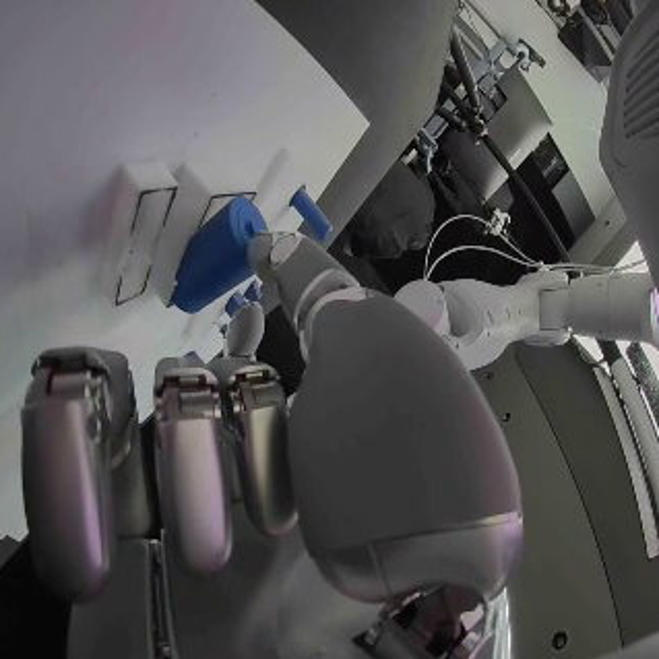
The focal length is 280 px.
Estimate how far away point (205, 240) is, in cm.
12.8
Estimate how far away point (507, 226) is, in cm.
226.1
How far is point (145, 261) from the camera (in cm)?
11.8
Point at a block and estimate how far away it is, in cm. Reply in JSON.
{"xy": [217, 255], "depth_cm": 12.9}
